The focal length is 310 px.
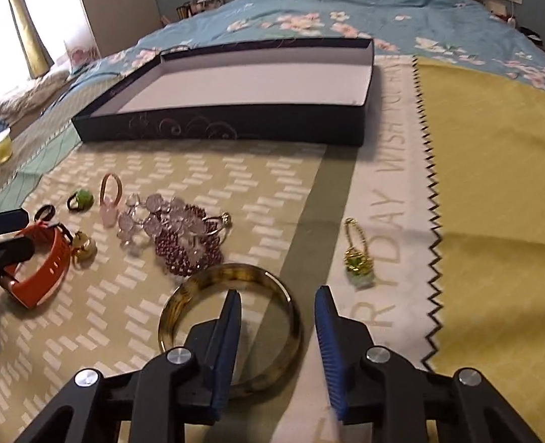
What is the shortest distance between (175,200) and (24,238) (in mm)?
109

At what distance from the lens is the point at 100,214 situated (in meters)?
0.198

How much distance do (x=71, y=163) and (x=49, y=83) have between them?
2.211m

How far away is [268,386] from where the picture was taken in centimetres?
10.6

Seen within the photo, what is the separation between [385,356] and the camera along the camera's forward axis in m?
0.073

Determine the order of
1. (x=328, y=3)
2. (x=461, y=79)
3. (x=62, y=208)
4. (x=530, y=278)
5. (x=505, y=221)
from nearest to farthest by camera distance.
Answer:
1. (x=530, y=278)
2. (x=505, y=221)
3. (x=62, y=208)
4. (x=461, y=79)
5. (x=328, y=3)

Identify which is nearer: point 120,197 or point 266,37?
point 120,197

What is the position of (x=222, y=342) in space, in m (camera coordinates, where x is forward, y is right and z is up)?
(0.088, -0.015, -0.037)

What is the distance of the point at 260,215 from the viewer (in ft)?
0.565

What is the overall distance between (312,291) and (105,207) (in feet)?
0.527

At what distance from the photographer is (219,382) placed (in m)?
0.074

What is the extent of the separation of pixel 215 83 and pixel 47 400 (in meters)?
0.336

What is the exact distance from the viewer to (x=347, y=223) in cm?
15.8

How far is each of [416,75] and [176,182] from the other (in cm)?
26.3

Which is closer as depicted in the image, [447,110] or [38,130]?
[447,110]

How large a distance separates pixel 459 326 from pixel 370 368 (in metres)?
0.064

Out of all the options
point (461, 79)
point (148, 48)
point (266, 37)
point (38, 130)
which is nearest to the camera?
point (461, 79)

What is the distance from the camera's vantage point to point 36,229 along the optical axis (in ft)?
0.587

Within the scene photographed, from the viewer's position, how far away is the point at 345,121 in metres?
0.193

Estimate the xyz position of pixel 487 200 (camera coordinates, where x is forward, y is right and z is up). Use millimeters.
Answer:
(151, 128, 13)

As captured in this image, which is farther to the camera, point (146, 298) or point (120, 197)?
point (120, 197)

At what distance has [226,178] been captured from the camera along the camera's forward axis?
0.659 feet

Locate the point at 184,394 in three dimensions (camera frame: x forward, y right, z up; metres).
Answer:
(0.066, -0.022, -0.043)
